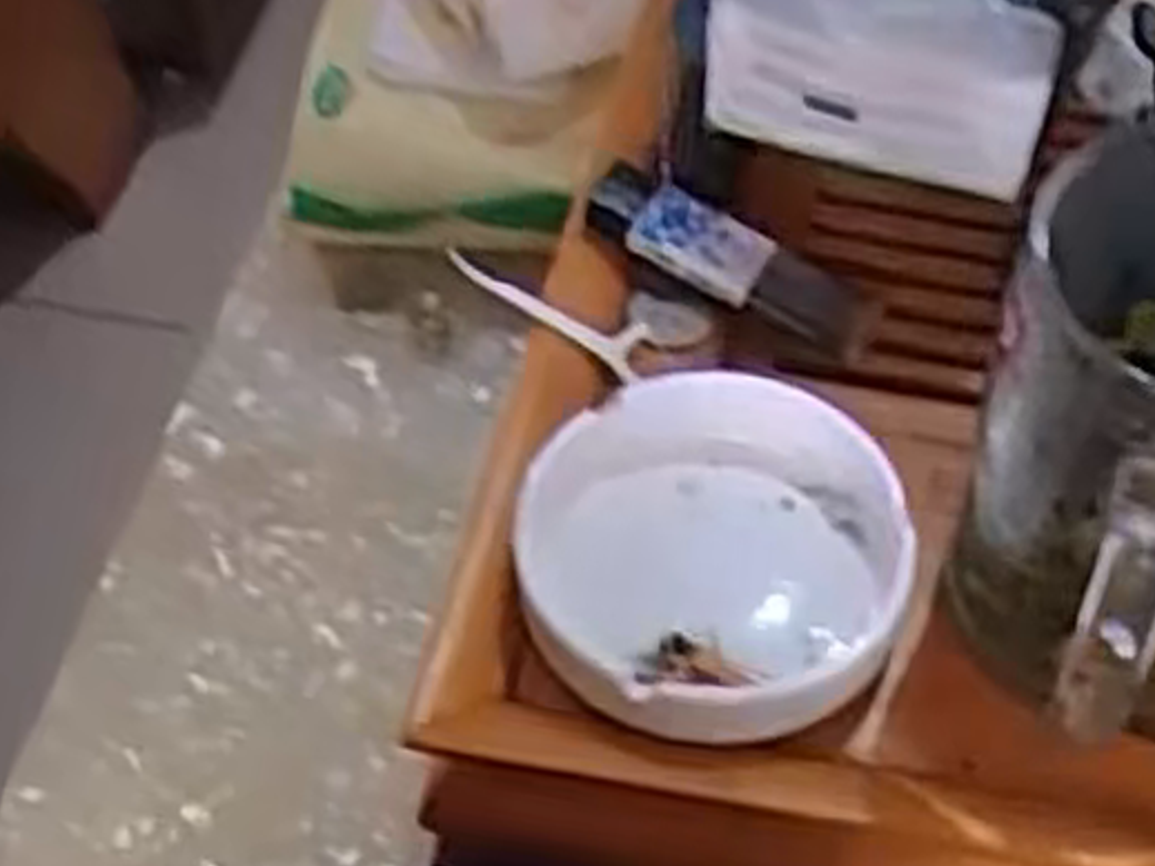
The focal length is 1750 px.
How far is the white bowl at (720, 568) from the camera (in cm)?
40.4
